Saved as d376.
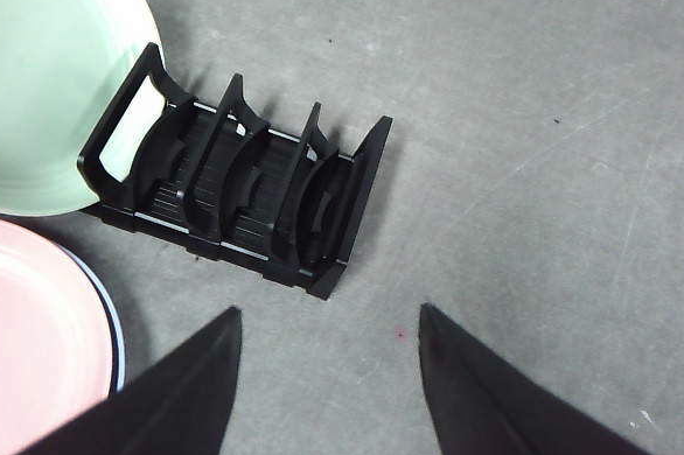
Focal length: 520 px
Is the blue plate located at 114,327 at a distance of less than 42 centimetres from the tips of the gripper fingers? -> Yes
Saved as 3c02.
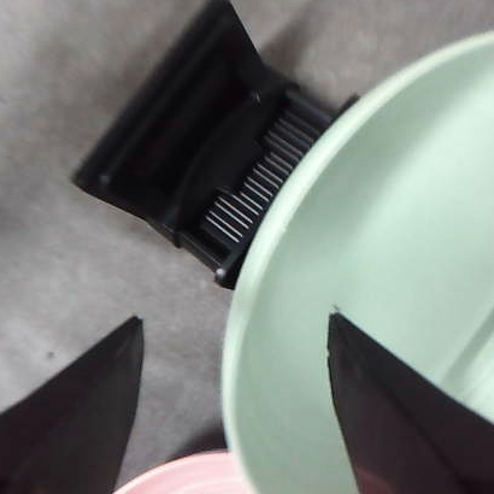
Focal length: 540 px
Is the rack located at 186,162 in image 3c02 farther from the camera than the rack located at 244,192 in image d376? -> No
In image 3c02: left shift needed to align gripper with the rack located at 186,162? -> Yes
